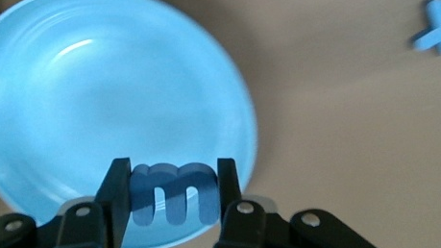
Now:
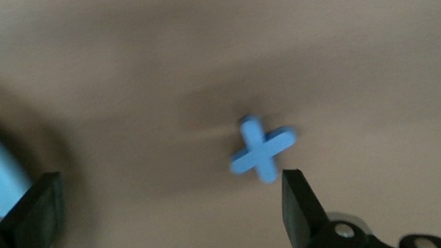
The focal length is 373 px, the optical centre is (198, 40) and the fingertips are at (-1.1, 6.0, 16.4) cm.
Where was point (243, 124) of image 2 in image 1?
[429, 3]
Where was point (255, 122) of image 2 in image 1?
out of view
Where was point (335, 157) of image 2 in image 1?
out of view
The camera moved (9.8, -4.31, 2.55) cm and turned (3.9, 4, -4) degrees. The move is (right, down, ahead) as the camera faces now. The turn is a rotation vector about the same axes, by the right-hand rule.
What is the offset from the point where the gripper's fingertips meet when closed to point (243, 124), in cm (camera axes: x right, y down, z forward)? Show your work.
Same point in image 1: (429, 3)
Lens distortion: small
With the camera's turn undone = (429, 3) rotated by (-3.9, -4, 4) degrees = (395, 44)
Disparity in x = 395 − 243 = 152 px
Pixels from centre = 395 − 198 = 197 px
Depth = (focal length × move right − pixels from centre × move ahead) / disparity = (373 × 9.8 − 197 × 2.55) / 152 = (3655.4 − 502.35) / 152 = 3153.05 / 152 = 20.7 cm
Right of the camera = (x − centre x) × depth / focal length = (243 − 198) × 20.7 / 373 = 2.5 cm
Down from the camera = (y − centre y) × depth / focal length = (124 − 40) × 20.7 / 373 = 4.7 cm
From the fingertips = (right, down, depth) − fingertips = (2.5, 4.7, 20.7) − (-1.1, 6.0, 16.4) = (3.6, -1.3, 4.3) cm
Between the fingers? no
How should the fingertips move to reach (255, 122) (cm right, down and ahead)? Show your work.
Same point in image 1: out of view, so can't triangulate
Estimated depth ≈ 19.6 cm
Right of the camera = (x − centre x) × depth / focal length = (255 − 198) × 19.6 / 373 = 3.0 cm
Down from the camera = (y − centre y) × depth / focal length = (122 − 40) × 19.6 / 373 = 4.3 cm
From the fingertips = (right, down, depth) − fingertips = (3.0, 4.3, 19.6) − (-1.1, 6.0, 16.4) = (4.1, -1.7, 3.2) cm
Between the fingers? no
